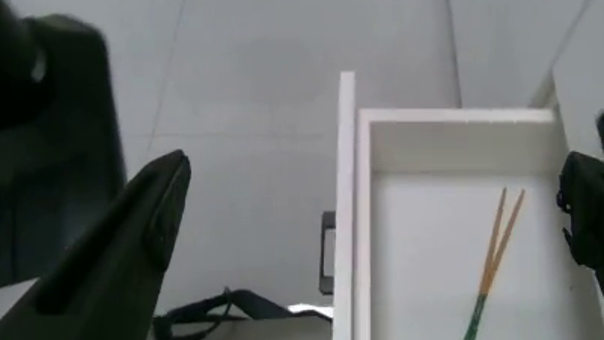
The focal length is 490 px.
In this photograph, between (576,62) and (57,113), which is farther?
(576,62)

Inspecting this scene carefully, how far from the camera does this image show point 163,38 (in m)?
1.41

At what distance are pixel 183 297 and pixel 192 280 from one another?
0.04 metres

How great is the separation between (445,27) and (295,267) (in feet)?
2.26

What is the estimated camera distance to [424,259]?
24.97 inches

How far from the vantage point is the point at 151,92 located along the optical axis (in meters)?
1.33

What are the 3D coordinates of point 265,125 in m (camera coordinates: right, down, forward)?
(-0.087, -0.106, 1.196)

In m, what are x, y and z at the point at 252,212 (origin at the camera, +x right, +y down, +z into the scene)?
(-0.110, 0.096, 1.101)

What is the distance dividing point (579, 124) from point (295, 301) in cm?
68.3

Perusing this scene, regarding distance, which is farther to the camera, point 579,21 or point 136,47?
point 136,47

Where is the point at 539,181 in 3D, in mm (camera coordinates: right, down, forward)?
(327, 16, 648)

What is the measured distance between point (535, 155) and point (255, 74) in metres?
0.81

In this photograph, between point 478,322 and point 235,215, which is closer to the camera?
point 478,322

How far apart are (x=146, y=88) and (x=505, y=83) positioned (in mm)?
952

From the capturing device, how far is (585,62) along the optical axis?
448 mm

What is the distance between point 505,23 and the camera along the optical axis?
28.50 inches

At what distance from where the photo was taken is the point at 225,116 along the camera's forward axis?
1.24 metres

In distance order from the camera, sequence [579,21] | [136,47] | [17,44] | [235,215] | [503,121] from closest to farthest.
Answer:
1. [17,44]
2. [579,21]
3. [503,121]
4. [235,215]
5. [136,47]

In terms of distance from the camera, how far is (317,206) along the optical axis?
1.07 meters

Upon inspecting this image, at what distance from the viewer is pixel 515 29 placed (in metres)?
0.67

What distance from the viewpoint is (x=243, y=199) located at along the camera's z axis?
1.12 meters

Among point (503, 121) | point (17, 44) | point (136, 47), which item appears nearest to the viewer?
point (17, 44)

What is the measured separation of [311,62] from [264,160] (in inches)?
11.39
